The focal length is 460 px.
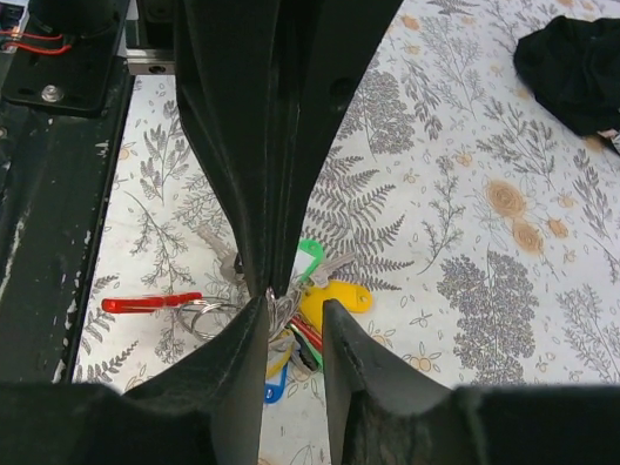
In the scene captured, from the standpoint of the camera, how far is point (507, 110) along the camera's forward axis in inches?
19.18

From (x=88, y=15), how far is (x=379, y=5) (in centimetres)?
34.2

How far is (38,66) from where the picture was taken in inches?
13.90

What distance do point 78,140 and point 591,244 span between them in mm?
445

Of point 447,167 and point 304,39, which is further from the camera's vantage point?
point 447,167

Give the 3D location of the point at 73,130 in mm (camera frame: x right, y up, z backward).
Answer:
(-178, 76, -342)

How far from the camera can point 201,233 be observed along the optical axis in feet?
1.076

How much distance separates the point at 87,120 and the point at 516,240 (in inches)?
14.37

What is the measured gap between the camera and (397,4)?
0.350ft

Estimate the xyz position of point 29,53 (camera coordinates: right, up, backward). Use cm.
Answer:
(-22.0, 14.0, -35.7)

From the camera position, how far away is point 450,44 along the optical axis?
51.8cm

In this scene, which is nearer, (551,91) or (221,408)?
(221,408)

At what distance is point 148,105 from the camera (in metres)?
0.371

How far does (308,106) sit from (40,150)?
0.280 metres

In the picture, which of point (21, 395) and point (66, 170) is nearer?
point (21, 395)

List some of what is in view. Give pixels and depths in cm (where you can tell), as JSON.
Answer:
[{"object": "keyring", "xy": [200, 314]}, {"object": "black cap", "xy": [592, 65], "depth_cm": 47.5}, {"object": "keys", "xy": [316, 300]}, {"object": "black rail", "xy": [24, 201], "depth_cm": 30.5}]

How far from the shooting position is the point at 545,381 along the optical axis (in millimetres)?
345

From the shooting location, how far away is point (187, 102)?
0.537 feet
